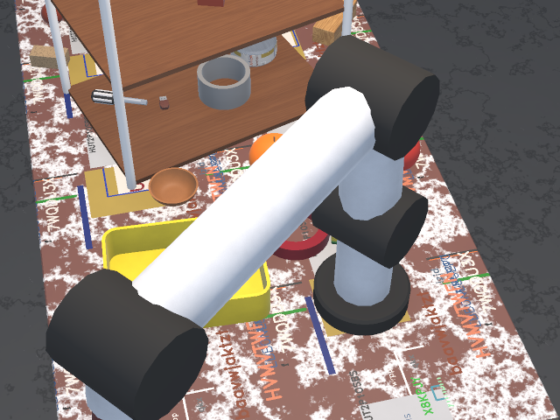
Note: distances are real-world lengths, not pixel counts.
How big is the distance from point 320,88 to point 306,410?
18.12 inches

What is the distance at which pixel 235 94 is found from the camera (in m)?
1.717

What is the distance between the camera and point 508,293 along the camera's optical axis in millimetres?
2492

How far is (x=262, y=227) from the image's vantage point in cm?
102.2

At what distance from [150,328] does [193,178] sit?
2.288 feet

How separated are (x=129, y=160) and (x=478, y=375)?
24.54 inches

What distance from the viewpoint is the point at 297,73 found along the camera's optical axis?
1802mm

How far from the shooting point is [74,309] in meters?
0.947

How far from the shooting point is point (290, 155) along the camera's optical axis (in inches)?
41.78

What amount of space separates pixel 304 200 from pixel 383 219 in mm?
244

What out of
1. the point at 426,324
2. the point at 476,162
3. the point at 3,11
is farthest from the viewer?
the point at 3,11

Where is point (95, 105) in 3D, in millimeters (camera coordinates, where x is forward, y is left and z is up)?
(1742, 320, 182)

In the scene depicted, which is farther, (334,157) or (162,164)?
(162,164)

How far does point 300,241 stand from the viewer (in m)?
1.517

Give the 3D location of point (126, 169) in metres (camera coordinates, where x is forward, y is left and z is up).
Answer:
(1.586, 0.243, 0.064)

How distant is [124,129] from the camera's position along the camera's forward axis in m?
1.522

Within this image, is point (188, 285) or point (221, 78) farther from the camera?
point (221, 78)

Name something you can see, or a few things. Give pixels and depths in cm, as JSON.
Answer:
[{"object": "bowl", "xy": [173, 186], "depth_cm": 162.0}]
